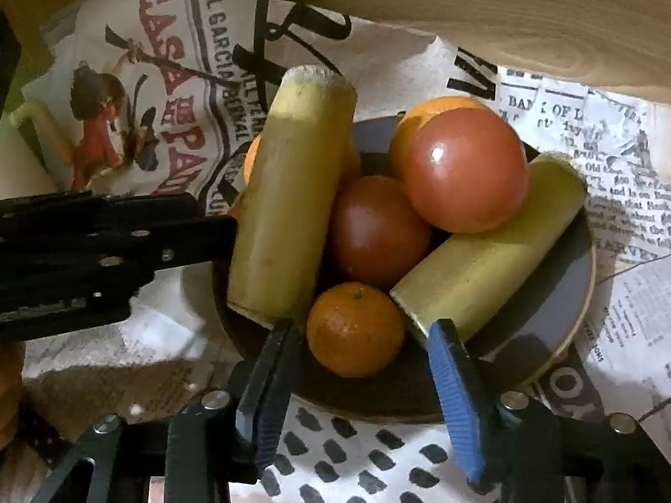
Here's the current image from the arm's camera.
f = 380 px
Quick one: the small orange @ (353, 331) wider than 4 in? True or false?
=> False.
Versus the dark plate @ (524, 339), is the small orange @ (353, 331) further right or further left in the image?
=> Left.
